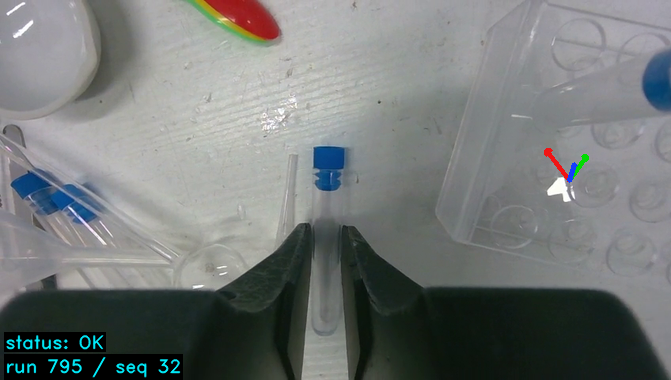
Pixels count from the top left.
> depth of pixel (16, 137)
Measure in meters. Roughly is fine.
0.16 m
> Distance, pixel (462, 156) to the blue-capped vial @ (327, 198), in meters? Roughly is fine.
0.06 m
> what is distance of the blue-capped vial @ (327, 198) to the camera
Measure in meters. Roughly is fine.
0.15 m
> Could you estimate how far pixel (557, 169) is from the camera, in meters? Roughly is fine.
0.14 m
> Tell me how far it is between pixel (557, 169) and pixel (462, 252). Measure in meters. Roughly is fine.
0.05 m
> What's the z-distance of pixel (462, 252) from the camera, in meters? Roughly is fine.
0.15 m
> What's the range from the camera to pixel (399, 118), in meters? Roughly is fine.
0.14 m
